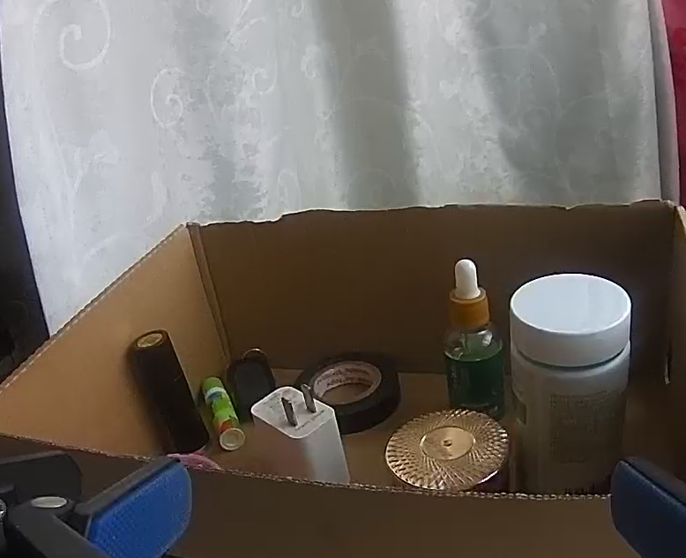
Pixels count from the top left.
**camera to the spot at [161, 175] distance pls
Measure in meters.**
0.642 meters.

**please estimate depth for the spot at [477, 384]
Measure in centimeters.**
33.0 centimeters.

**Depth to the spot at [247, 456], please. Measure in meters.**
0.358 meters.

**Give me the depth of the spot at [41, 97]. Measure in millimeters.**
466 millimeters.

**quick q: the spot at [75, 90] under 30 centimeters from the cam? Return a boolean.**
False

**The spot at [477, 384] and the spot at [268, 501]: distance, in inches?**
6.6 inches.

